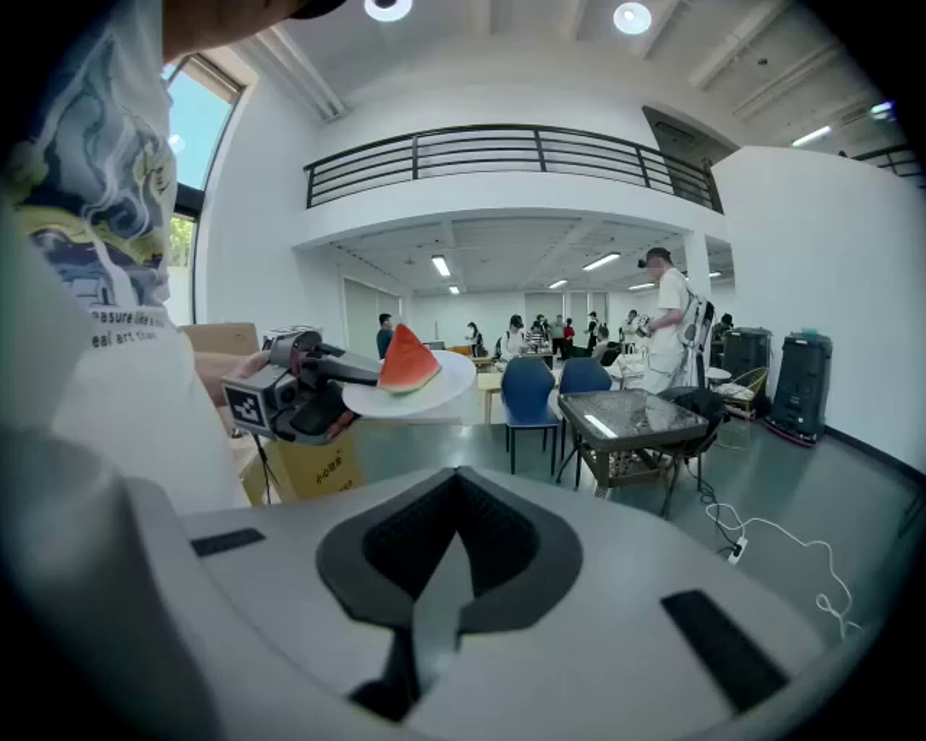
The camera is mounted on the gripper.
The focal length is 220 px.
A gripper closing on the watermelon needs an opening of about 6.5 cm.
